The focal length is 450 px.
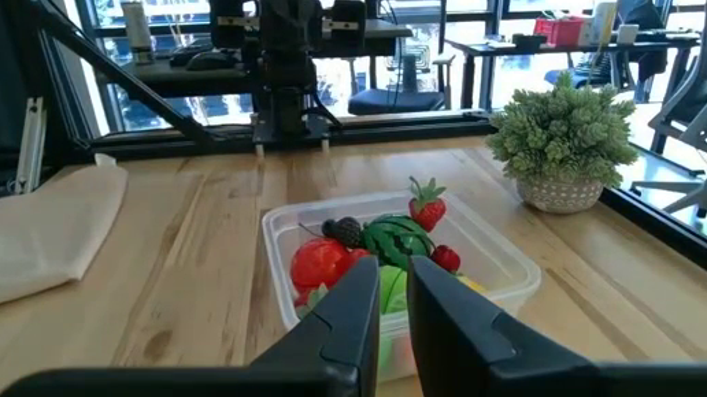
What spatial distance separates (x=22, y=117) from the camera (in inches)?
30.43

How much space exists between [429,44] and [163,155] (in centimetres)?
262.6

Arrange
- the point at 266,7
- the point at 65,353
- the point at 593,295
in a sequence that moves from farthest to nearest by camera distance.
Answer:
the point at 266,7 → the point at 593,295 → the point at 65,353

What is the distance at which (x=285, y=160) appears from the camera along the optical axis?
753 mm

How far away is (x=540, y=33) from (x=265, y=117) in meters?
2.09

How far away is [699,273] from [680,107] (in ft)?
7.66

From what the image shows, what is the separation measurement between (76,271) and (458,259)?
37.1cm

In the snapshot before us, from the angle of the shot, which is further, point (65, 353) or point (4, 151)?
point (4, 151)

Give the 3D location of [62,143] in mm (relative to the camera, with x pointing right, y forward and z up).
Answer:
(-475, 713, 91)

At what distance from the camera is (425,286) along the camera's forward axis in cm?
8.7

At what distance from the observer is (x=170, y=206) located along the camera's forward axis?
600mm

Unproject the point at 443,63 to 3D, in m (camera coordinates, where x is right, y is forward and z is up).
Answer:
(0.540, 2.669, 0.813)

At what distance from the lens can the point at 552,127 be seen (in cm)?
48.0

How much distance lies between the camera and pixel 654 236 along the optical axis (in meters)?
0.48

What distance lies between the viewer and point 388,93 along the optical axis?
268.0 centimetres

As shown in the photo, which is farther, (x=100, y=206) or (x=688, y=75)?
(x=688, y=75)

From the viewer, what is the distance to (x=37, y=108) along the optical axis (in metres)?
0.66

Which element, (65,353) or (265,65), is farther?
(265,65)

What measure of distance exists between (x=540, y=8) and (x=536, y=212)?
140.16 inches

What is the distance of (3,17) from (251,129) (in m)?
0.39

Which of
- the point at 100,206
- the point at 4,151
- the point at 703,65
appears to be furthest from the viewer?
the point at 703,65

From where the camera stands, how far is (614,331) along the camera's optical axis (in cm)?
35.1

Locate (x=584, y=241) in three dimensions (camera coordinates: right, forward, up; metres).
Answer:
(0.250, 0.480, -0.047)
